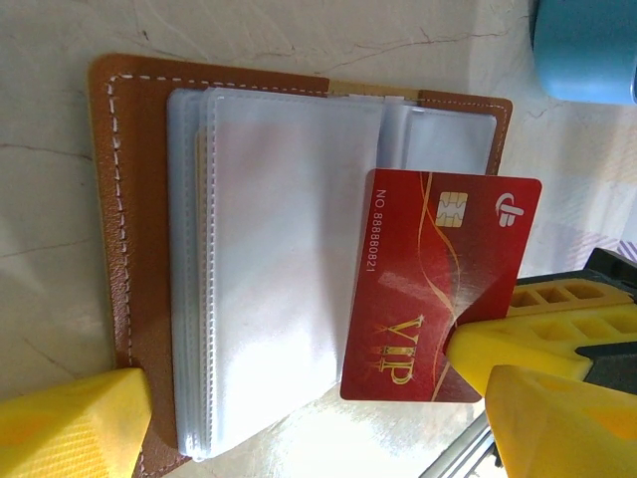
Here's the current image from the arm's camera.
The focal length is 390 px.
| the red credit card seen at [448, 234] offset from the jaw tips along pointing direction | 4.1 centimetres |
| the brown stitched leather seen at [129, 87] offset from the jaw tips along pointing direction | 1.0 centimetres |
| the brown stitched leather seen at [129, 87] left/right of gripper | left |
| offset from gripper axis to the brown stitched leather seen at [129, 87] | left 3.5 centimetres, then up 6.6 centimetres |
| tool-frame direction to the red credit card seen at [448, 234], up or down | up |
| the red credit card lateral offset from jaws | right 4.1 centimetres |
